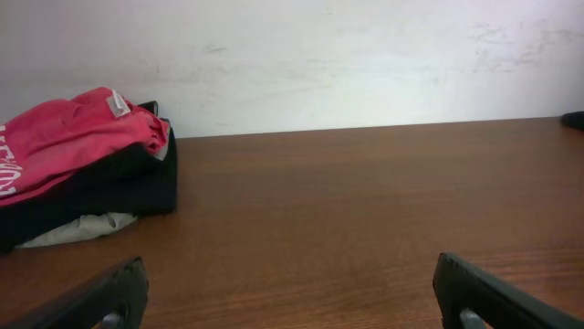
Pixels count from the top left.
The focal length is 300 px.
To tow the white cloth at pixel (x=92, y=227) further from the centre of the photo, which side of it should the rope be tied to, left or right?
left

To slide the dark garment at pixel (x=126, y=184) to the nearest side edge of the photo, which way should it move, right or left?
left

